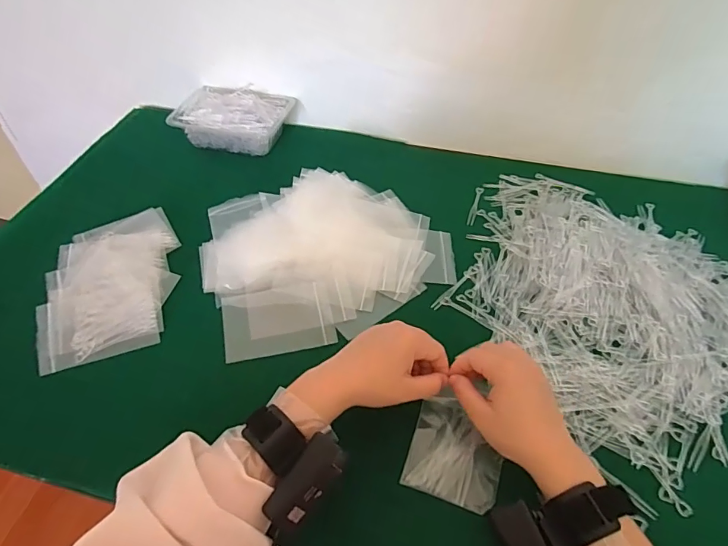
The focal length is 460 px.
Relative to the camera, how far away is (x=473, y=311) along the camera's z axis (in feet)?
1.75

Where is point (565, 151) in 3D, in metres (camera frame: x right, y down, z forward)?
(0.308, -0.187, 0.717)

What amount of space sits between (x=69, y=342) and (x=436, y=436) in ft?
1.29

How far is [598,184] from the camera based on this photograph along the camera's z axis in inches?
27.41

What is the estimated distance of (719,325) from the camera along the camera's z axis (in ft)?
1.66

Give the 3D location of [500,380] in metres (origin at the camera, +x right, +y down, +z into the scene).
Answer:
(0.117, 0.093, 0.401)

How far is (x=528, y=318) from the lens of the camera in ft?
1.71

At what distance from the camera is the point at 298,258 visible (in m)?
0.55

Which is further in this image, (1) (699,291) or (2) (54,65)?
(2) (54,65)

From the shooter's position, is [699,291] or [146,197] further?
[146,197]

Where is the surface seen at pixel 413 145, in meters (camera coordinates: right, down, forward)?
(0.081, -0.213, 0.769)

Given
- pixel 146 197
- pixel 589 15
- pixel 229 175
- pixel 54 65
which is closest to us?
pixel 589 15

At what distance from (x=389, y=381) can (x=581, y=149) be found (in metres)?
0.52

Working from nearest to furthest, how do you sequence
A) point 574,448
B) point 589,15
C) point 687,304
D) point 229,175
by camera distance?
point 574,448
point 687,304
point 589,15
point 229,175

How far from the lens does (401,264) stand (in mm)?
558

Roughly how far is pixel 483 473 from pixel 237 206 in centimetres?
43.4

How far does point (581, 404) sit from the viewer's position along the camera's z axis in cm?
45.3

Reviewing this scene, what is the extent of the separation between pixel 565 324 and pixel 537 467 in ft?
0.63

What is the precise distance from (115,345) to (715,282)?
2.275 feet

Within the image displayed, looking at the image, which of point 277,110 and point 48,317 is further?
point 277,110

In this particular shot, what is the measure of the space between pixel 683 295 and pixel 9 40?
122.2cm

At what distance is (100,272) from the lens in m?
0.54

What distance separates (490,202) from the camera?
660 mm
